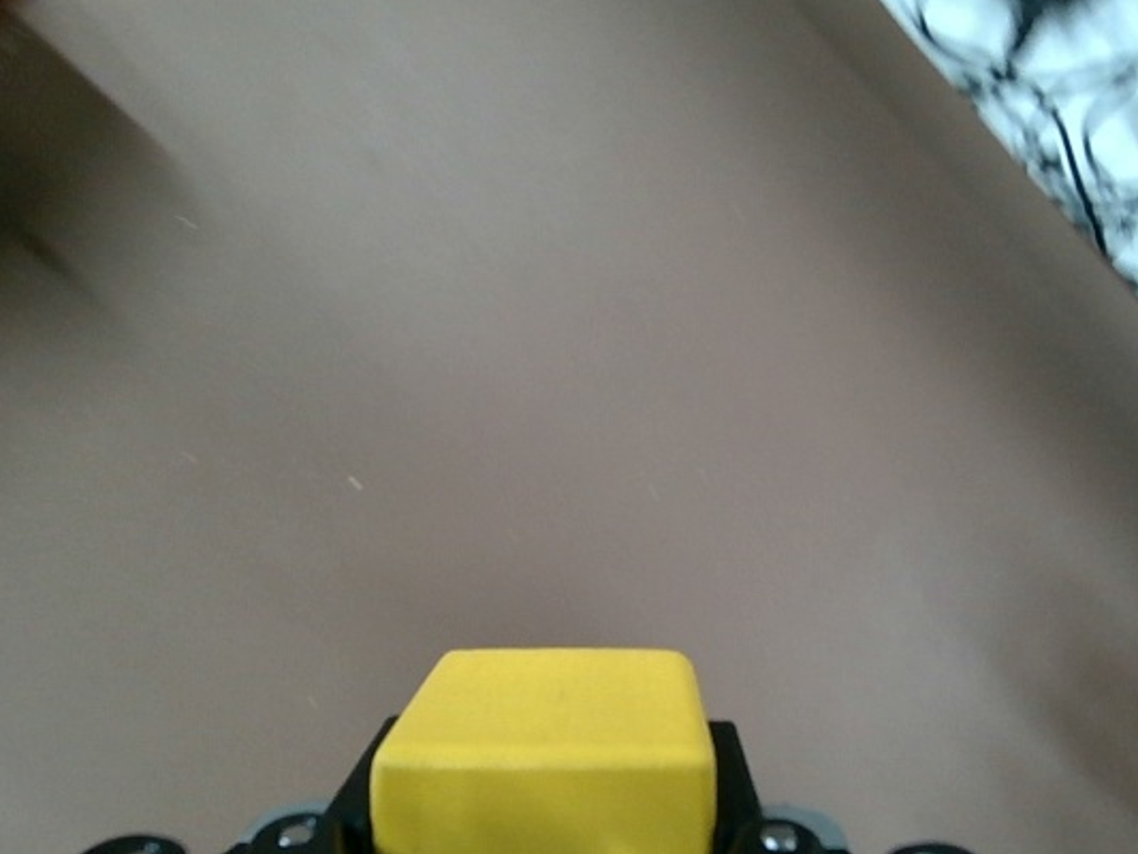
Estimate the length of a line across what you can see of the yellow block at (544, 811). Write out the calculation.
Real size: about 4.9 cm
Opposite edges: (372, 811), (714, 811)
Apparent size = 714 - 372 = 342 px
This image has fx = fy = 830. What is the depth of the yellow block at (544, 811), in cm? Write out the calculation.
Distance from the camera = focal length * real size / apparent size = 830 * 4.9 / 342 = 11.9 cm
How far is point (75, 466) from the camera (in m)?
0.510
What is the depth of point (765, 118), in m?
0.529
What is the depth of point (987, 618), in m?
0.576
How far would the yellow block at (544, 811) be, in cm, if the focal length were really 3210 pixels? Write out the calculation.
Distance from the camera = focal length * real size / apparent size = 3210 * 4.9 / 342 = 46.0 cm
